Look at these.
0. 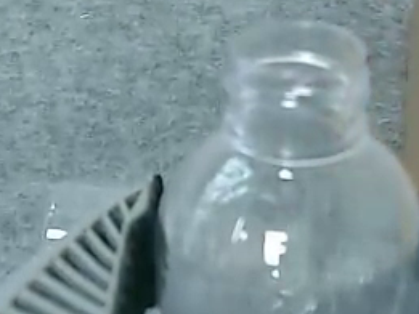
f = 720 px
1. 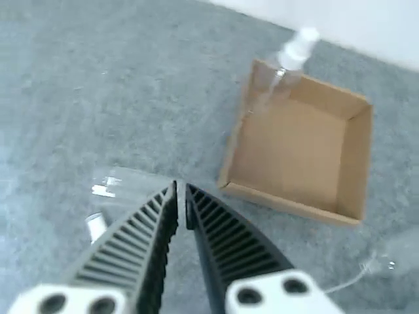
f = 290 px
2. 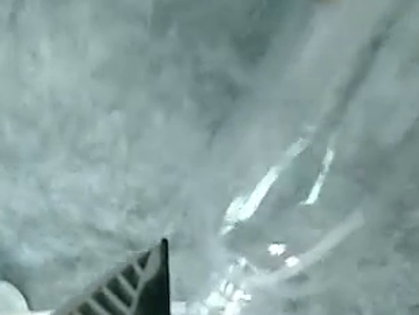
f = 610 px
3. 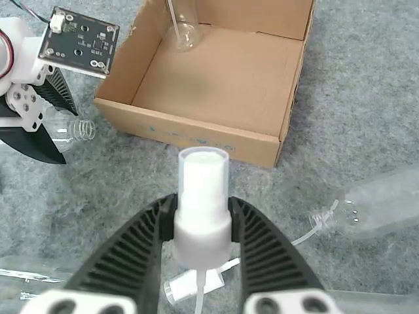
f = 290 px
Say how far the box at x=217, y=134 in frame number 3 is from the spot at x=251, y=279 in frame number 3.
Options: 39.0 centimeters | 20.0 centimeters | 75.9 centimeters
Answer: 20.0 centimeters
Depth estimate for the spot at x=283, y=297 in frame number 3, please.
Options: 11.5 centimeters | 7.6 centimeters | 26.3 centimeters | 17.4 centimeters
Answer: 7.6 centimeters
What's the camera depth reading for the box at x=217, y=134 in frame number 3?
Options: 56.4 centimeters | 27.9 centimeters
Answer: 27.9 centimeters
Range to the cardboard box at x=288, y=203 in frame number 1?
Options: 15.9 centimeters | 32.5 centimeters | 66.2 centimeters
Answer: 32.5 centimeters
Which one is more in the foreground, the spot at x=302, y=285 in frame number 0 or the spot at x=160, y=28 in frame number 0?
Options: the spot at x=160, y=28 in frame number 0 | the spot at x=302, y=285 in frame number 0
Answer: the spot at x=302, y=285 in frame number 0
